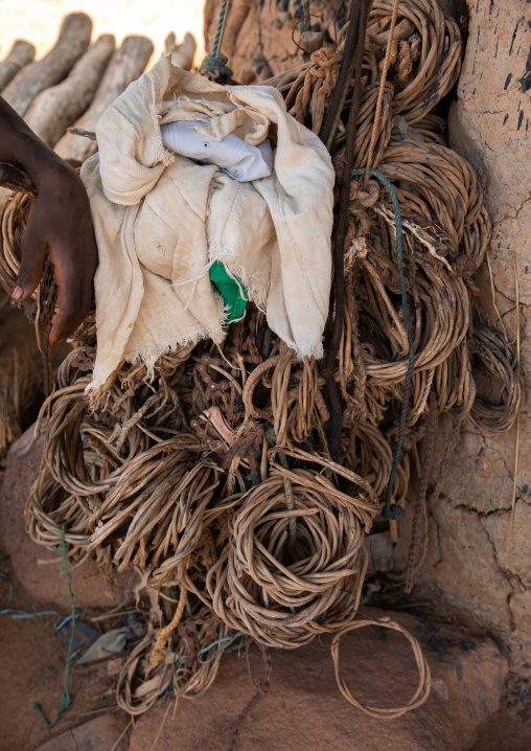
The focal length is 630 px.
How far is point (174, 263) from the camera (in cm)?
57.9
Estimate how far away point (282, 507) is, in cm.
66.2
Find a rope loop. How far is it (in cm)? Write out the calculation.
Position in the image: (418, 660)
Endpoints: (342, 629), (418, 706)
Span in pixels = √((418 - 342)² + (706 - 629)²) = 108 px
Physical span ≈ 11.4 cm
Distance = focal length × physical span / span in pixels = 630 × 11.4 / 108 = 66.5 cm
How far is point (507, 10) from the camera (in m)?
0.614
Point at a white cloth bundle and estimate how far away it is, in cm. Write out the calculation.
Position in the image: (204, 222)
Endpoints: (194, 341), (213, 84)
Span in pixels = √((213 - 194)² + (341 - 84)²) = 258 px
Physical span ≈ 23.6 cm
Distance = focal length × physical span / span in pixels = 630 × 23.6 / 258 = 57.6 cm
